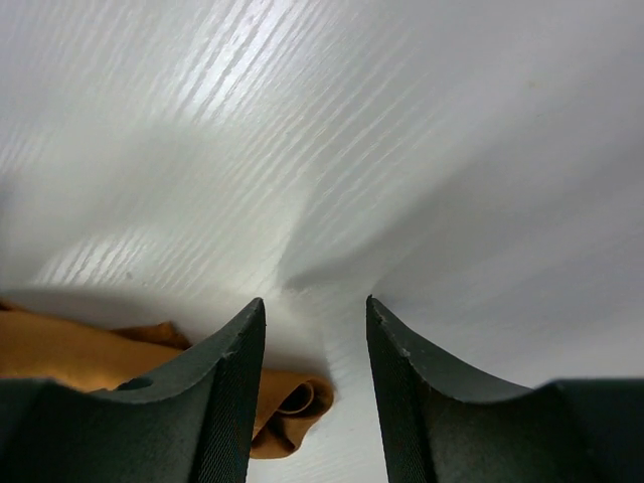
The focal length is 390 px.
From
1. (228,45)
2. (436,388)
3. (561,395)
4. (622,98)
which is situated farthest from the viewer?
(228,45)

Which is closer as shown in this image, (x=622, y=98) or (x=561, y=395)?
(x=561, y=395)

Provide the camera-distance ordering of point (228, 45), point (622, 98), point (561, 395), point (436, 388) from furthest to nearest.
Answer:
point (228, 45) → point (622, 98) → point (436, 388) → point (561, 395)

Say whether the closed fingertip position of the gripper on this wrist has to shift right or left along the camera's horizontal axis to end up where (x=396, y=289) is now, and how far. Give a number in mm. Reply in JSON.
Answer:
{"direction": "right", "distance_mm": 30}

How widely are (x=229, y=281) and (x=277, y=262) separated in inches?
1.01

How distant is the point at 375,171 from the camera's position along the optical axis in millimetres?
125

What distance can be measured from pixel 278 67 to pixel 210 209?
0.059 m

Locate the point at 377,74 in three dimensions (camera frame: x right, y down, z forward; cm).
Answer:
(1.6, -4.8, 11.1)

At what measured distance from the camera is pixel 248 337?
108mm

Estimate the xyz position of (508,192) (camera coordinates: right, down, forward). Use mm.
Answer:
(56, -15, 117)

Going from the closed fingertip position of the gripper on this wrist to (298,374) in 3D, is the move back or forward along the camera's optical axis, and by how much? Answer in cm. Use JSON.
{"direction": "forward", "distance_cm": 2.1}

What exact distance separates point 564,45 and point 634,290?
7.7 cm

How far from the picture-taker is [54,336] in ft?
0.593

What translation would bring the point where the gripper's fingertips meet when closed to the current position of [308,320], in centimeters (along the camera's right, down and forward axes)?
(-0.3, 1.1, 1.4)

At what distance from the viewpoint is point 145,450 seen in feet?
0.176

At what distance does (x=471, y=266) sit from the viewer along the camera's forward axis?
131mm

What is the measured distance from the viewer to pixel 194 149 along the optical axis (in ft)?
0.456

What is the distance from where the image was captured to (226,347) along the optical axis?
0.300ft

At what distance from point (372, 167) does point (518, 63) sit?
0.156ft

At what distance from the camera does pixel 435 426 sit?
2.39 inches

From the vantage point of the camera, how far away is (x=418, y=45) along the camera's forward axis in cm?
10.5

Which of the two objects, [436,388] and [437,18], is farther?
[437,18]

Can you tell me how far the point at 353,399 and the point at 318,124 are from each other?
123mm

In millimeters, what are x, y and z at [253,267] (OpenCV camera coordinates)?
(-27, 10, 157)

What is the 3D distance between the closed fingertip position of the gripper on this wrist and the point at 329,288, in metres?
0.007

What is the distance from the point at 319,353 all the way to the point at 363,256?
55 mm

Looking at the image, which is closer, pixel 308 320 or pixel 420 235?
pixel 420 235
